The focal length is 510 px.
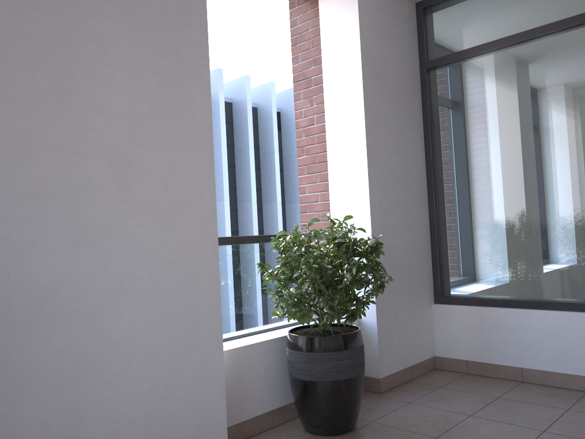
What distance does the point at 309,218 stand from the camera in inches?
152

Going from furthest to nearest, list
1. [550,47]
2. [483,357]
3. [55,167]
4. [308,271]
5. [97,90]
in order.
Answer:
[483,357]
[550,47]
[308,271]
[97,90]
[55,167]

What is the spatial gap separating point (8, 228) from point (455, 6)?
3468mm

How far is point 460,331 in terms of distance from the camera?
383cm

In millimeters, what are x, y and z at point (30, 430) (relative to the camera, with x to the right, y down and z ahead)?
(-956, 770, 1867)

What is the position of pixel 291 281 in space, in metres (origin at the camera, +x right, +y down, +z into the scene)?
(0.00, 0.34, 2.80)

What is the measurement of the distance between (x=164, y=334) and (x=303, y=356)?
800 millimetres

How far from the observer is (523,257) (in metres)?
3.56

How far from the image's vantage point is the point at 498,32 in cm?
366

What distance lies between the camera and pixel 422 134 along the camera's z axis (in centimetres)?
405

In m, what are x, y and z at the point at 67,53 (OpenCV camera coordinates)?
(-0.90, -0.66, 2.05)

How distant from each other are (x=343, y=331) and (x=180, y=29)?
1.81 m

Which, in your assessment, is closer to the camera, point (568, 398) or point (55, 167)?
point (55, 167)

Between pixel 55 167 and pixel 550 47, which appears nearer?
pixel 55 167

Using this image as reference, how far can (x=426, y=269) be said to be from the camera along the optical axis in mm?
3954

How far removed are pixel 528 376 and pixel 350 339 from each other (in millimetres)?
1557

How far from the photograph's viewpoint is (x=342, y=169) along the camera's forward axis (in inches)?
143

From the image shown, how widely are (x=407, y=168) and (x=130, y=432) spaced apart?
8.62ft

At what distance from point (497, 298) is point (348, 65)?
1.98 metres

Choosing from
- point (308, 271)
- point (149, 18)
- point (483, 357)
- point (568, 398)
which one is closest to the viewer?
point (149, 18)

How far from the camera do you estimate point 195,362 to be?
7.85 feet

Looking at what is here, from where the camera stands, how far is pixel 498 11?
3.66 metres

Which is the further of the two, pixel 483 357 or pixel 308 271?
pixel 483 357
